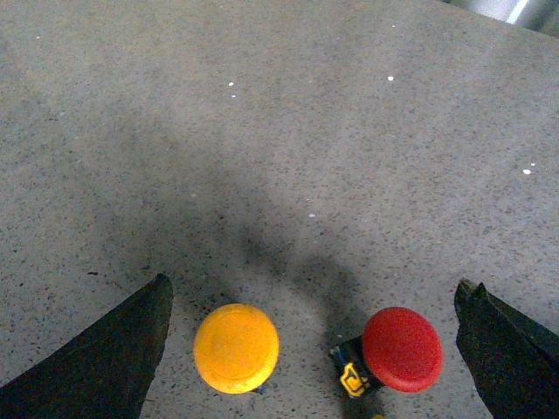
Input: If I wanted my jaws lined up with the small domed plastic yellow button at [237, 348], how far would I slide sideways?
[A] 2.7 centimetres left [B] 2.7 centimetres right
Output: A
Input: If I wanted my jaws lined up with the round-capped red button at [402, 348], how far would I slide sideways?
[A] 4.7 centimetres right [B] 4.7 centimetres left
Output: A
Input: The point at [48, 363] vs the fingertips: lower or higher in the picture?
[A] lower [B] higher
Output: A
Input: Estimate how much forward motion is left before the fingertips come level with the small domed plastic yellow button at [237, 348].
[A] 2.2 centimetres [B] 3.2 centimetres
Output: A
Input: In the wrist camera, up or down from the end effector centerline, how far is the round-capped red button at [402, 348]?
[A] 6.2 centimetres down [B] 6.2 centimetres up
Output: A
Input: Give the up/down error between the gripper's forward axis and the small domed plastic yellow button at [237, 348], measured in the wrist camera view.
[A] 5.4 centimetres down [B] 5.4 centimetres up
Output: A
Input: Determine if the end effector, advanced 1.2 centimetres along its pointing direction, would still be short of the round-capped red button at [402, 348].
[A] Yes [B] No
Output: A
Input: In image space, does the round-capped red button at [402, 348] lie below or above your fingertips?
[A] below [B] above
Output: A
